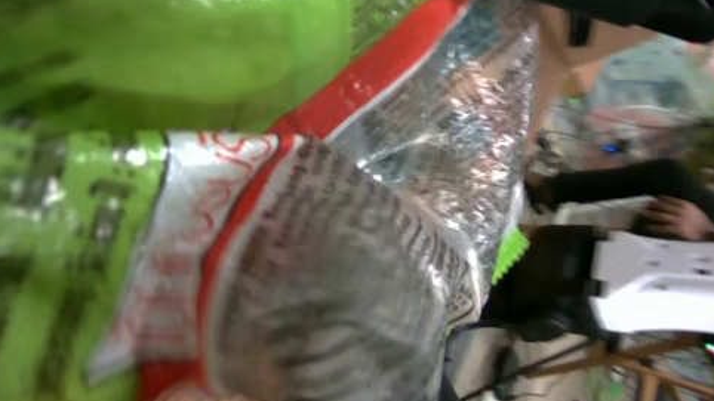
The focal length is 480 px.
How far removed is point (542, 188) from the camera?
2.103m

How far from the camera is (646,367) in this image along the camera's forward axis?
226.6cm

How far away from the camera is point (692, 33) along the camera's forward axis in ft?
0.305

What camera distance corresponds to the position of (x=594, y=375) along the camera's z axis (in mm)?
2526

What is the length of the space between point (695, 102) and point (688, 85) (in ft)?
0.304

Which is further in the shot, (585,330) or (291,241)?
(585,330)

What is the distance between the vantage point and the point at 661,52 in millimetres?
2039

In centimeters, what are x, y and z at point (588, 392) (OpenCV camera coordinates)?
(120.6, 100.1, 247.9)

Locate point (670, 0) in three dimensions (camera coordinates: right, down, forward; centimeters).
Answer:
(6.1, -3.9, 9.0)

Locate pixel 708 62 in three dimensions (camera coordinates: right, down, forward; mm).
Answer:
(1467, -574, 1912)

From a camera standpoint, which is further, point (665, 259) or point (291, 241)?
point (665, 259)

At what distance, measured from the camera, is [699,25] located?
0.091 meters

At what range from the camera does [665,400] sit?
2212mm

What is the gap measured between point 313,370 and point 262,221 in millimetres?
21

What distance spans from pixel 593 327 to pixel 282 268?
0.365m

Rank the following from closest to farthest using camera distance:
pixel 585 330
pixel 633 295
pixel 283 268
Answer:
pixel 283 268 < pixel 633 295 < pixel 585 330

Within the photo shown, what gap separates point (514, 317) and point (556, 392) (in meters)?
2.230

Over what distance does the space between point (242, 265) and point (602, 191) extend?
78.27 inches

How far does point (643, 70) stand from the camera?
2.151 metres

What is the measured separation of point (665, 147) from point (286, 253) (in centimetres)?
266.8

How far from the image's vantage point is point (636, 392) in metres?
2.351

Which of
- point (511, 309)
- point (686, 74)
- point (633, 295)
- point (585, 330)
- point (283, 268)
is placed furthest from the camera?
point (686, 74)

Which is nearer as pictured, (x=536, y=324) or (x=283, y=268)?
(x=283, y=268)
